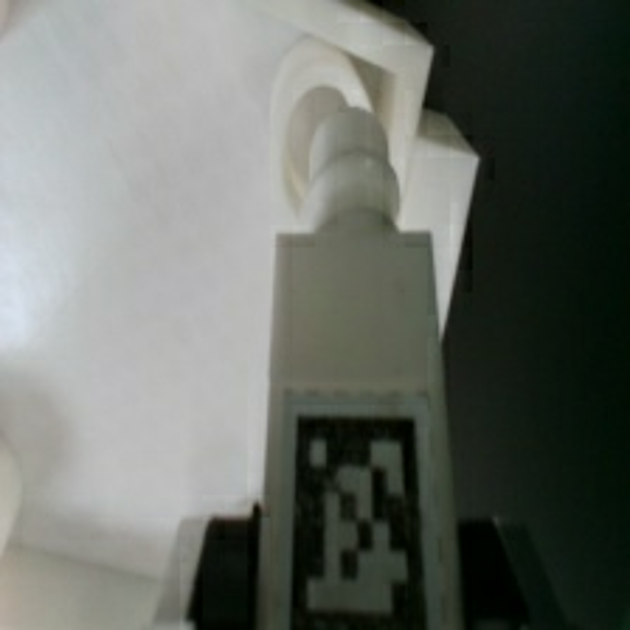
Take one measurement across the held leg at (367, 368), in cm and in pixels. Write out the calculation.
True size ≈ 2.8 cm
Endpoints: (271, 368), (440, 368)
Size in the image = 440 - 271 = 169 px
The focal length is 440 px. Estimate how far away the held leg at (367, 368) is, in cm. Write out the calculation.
Depth = focal length · true size / size in the image = 440 · 2.8 / 169 = 7.3 cm
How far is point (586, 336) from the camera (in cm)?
18.9
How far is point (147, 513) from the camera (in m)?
0.193
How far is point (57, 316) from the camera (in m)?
0.166
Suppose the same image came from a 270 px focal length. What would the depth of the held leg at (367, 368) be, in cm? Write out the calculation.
Depth = focal length · true size / size in the image = 270 · 2.8 / 169 = 4.5 cm
